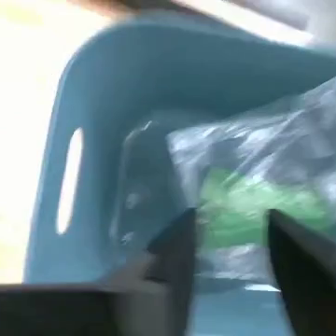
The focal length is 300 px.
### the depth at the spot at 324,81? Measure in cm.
19.1 cm

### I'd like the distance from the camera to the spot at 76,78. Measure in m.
0.168 m

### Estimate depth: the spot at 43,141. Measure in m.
0.278 m

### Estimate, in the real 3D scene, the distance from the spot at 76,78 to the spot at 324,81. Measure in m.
0.155 m

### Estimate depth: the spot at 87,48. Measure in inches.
6.4 in

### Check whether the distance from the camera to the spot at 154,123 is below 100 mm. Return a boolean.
False

